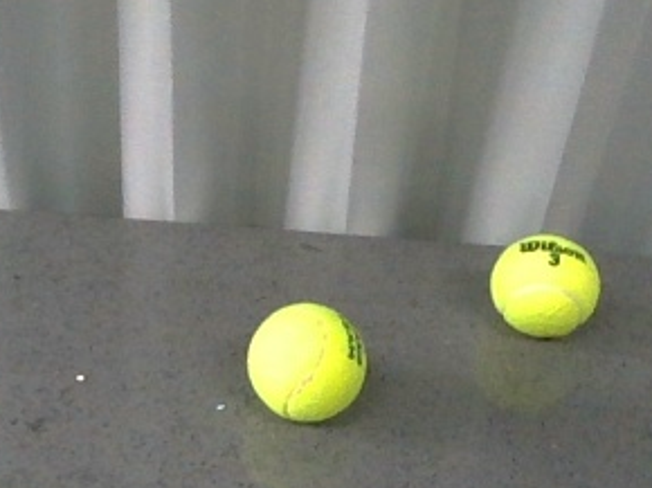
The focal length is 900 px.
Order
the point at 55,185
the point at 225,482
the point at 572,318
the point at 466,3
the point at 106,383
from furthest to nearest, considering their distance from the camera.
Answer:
the point at 55,185
the point at 466,3
the point at 572,318
the point at 106,383
the point at 225,482

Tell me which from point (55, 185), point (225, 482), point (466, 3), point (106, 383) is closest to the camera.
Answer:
point (225, 482)

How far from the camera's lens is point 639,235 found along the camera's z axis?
2.507ft

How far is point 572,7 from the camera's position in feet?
2.091

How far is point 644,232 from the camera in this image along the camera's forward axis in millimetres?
764

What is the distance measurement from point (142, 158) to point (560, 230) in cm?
33.5

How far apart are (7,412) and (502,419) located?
288mm

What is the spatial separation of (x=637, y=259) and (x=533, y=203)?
10.3 cm

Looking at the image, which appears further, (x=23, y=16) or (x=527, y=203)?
(x=527, y=203)

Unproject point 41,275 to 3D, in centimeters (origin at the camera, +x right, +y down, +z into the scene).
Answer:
(-20.1, 2.2, 61.6)

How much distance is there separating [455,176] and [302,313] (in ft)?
0.885

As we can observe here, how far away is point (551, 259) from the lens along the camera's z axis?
598mm

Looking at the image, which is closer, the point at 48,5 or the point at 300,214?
the point at 48,5

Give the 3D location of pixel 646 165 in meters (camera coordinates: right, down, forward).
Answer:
(0.245, -0.060, 0.730)

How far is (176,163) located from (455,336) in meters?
0.245

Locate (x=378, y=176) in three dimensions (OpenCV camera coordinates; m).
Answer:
(0.039, -0.051, 0.703)

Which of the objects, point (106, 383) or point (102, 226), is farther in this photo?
point (102, 226)

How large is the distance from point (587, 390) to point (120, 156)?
38.0 centimetres

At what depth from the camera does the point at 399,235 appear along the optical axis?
2.439 feet

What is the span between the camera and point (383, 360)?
0.579m

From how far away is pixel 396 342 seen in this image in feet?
1.968

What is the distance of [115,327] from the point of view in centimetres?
57.3

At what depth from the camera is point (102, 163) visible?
70.5 centimetres
